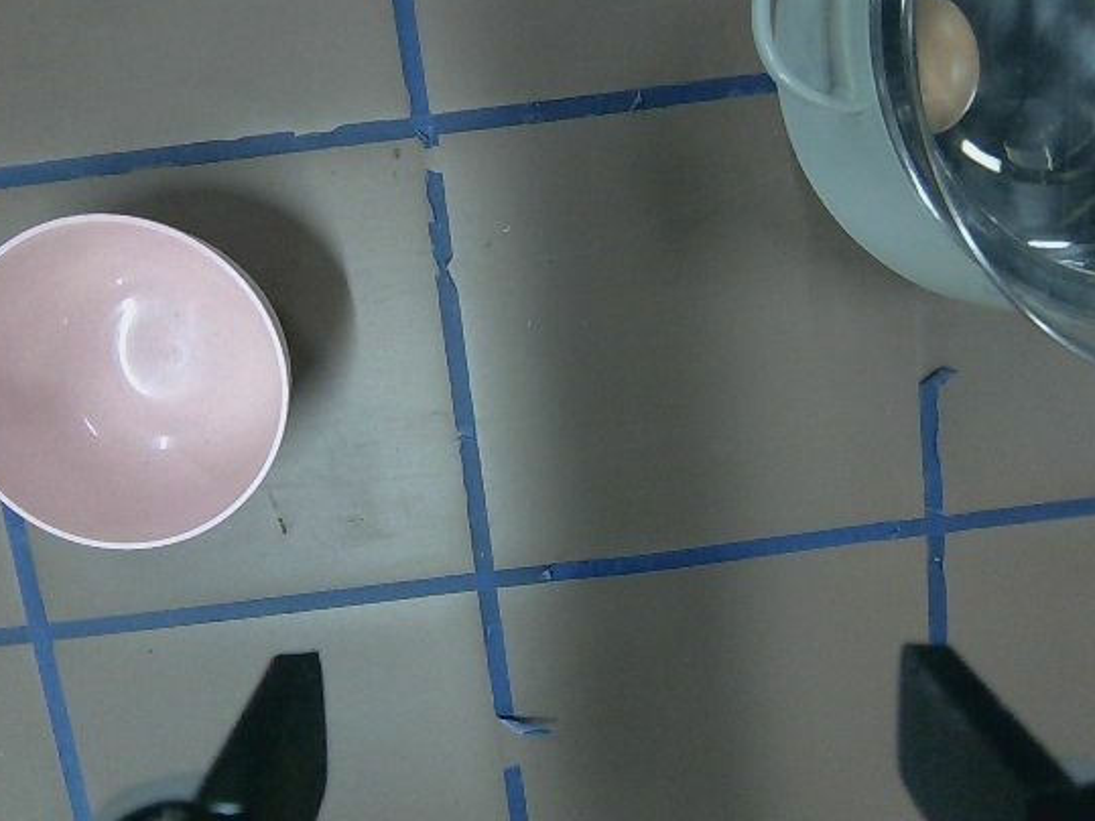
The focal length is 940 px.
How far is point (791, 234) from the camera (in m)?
0.47
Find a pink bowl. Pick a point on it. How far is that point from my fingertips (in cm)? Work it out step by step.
Where the fingertips would meet: at (604, 674), depth ≈ 16.0 cm
Pink bowl: at (116, 385), depth ≈ 46.4 cm
Ahead = object depth - fingertip depth = 46.4 - 16.0 = 30.4 cm
Right of the fingertips ≈ -21.7 cm
Down from the fingertips ≈ -3.4 cm
Distance = √(ahead² + right² + down²) = √(30.4² + (-21.7)² + (-3.4)²) = 37.5 cm
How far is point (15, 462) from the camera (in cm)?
41.4
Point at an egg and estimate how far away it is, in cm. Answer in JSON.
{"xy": [943, 33], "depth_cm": 37.9}
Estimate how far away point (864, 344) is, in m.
0.48
